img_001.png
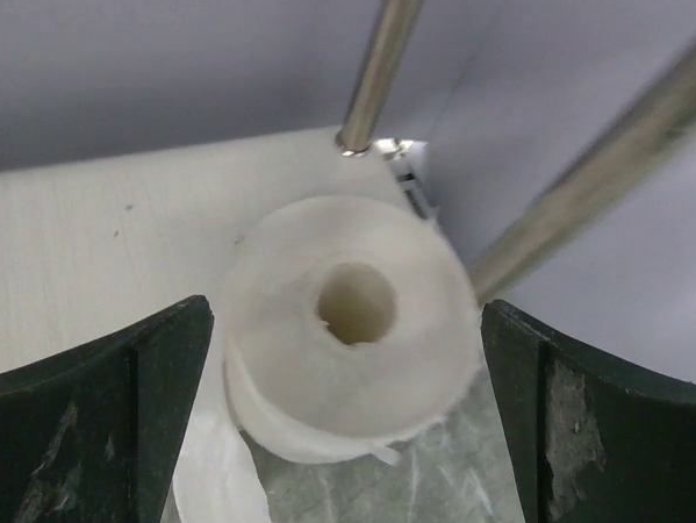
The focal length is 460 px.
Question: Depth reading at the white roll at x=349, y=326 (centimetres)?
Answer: 21.1cm.

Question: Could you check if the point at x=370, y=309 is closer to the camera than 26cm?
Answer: Yes.

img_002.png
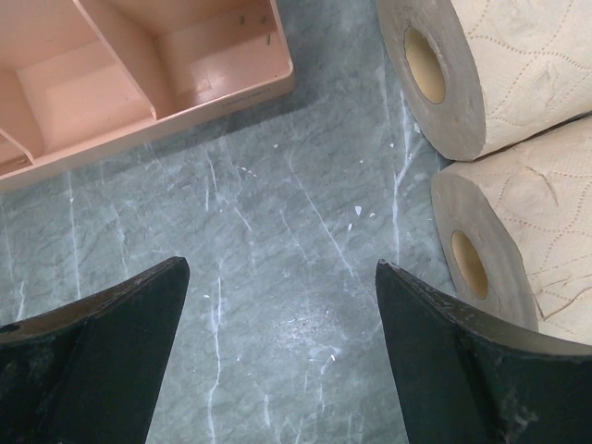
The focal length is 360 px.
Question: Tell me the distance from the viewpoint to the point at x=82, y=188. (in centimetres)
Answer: 25.6cm.

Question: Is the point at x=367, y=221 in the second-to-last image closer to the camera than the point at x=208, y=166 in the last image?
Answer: Yes.

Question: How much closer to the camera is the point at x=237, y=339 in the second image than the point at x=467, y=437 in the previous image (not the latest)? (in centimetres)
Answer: 7.6cm.

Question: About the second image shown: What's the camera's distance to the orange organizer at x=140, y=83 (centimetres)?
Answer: 19.4cm.

